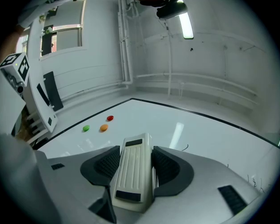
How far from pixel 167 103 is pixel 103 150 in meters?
1.483

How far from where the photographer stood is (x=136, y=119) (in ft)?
0.851

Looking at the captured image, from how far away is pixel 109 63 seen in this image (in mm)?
1581

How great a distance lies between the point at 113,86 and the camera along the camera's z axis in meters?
1.925

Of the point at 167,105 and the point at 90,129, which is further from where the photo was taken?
the point at 167,105

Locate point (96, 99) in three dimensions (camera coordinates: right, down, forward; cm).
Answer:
(-117.7, -34.1, 162.4)

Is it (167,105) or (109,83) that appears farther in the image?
(109,83)

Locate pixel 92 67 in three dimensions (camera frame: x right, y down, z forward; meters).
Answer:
(-1.185, -1.118, 1.300)

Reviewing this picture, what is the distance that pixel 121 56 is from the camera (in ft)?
5.437

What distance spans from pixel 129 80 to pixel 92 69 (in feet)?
3.525

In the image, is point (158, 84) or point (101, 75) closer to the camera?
point (101, 75)

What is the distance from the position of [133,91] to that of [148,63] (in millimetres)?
1188

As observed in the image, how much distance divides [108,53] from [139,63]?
1145 mm

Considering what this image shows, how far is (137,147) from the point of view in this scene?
95mm

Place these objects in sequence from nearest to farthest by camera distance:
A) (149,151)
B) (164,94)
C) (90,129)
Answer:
(149,151) < (90,129) < (164,94)

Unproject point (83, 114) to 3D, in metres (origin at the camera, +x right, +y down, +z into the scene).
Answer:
(-1.157, 0.045, 1.154)

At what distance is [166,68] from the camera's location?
1802mm

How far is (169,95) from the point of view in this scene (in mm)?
1507

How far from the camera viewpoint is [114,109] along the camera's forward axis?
353 millimetres

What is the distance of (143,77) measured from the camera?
7.644 ft

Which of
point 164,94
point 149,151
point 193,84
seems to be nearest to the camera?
point 149,151

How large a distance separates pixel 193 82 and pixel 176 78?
48.4cm

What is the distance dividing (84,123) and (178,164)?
1.159ft
